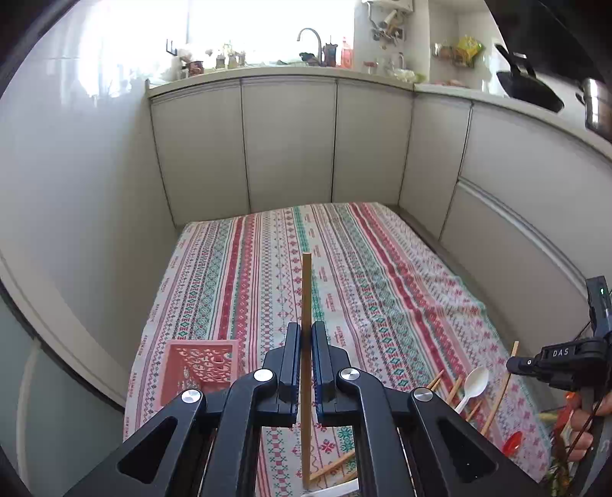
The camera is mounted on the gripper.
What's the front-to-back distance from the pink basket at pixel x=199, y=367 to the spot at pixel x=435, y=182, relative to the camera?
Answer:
0.679 meters
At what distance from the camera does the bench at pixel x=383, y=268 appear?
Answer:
0.452 meters
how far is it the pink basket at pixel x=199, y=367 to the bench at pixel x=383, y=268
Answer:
0.369 meters
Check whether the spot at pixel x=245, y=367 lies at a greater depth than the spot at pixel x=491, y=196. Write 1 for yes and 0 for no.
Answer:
0
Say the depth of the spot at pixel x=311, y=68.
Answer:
0.706 meters
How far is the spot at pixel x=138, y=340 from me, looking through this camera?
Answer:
0.583 meters
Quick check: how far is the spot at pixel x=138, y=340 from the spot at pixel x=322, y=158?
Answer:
1.036 meters
